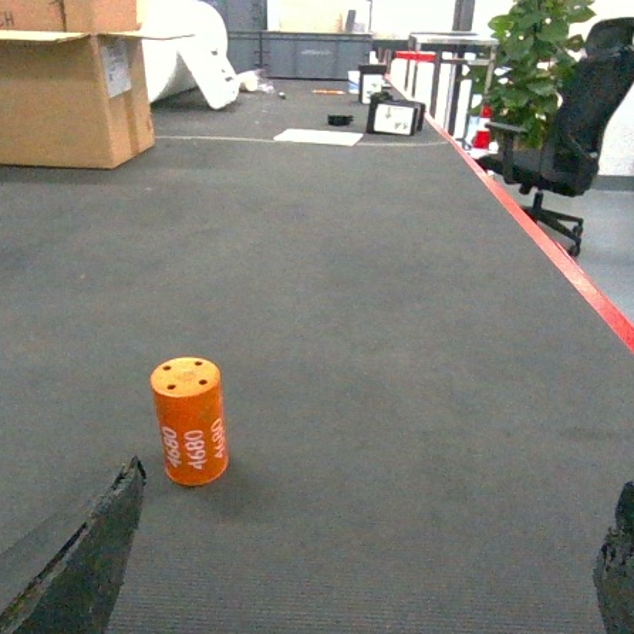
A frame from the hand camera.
Prompt: How long is the orange cap seen at 186,387 physically?
Response: about 9.1 cm

Prompt: How wide does the hand have to open to take the orange cap seen at 186,387?
Response: about 4.1 cm

Prompt: Tell me the distance between the camera and the orange cap seen at 186,387.
Response: about 36.8 cm

